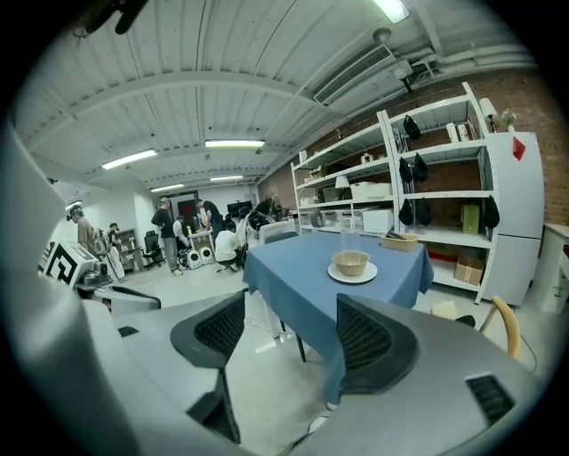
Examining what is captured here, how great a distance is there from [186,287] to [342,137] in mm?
3998

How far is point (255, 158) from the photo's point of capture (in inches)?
162.99

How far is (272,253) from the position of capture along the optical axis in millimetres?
730

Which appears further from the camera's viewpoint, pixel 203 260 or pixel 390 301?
pixel 203 260

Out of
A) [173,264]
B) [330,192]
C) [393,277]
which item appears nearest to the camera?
[393,277]

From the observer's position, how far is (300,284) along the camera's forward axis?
390mm

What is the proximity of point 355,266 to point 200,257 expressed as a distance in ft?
11.07

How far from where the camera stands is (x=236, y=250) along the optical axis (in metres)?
2.34

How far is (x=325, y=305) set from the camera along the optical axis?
28.2 cm

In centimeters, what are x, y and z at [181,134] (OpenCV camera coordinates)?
(-214.3, -191.7, 198.2)

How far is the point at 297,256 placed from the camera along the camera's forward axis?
638 millimetres

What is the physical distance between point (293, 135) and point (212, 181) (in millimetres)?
3703

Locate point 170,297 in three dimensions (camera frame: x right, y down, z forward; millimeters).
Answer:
(-1827, 1070, 1570)

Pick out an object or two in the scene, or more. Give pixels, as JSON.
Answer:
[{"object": "clear glass", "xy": [347, 233]}]

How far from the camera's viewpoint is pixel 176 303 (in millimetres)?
1441

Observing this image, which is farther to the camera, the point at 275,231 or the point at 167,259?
the point at 167,259

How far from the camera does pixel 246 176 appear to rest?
506.6cm

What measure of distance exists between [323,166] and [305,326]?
2.34 m
